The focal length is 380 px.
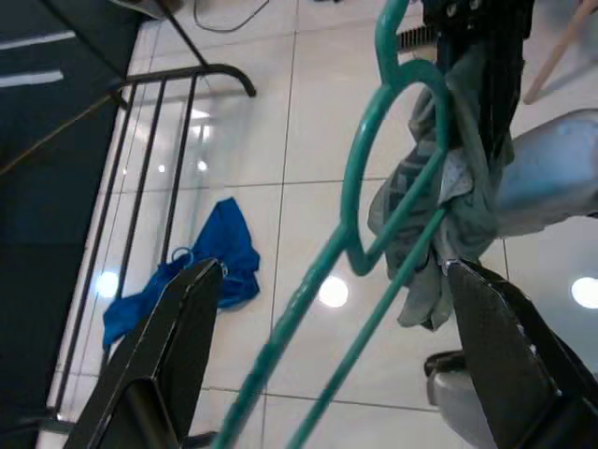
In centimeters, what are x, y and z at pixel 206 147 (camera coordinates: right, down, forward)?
(-30.5, -24.7, 120.7)

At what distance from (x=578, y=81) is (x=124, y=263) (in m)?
1.330

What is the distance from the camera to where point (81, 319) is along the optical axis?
1.093 m

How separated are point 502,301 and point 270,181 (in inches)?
41.38

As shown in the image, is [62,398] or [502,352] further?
[62,398]

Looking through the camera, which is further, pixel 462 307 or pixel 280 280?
pixel 280 280

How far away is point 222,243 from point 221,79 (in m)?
0.594

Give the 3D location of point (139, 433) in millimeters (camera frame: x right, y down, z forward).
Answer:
(-29, 38, 68)

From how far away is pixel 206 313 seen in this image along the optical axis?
0.315 feet

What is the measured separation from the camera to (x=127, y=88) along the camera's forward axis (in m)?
1.343

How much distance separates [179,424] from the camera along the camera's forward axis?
78 mm

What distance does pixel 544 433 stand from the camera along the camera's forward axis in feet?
0.227

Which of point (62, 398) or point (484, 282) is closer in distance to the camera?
point (484, 282)

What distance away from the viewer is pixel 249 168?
3.758ft

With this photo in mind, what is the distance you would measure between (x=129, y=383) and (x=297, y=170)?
1059 millimetres

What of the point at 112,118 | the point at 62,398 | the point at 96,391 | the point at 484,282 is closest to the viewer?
the point at 96,391

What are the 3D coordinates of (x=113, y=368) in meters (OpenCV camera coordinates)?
(-0.034, 0.026, 0.069)

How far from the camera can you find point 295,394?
0.913m

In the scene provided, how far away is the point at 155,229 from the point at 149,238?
34 mm

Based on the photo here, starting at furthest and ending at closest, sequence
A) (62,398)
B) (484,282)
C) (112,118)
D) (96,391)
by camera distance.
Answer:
(112,118) → (62,398) → (484,282) → (96,391)

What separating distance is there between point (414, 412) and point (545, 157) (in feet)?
2.314

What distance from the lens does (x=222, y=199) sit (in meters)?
1.131

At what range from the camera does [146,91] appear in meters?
1.346
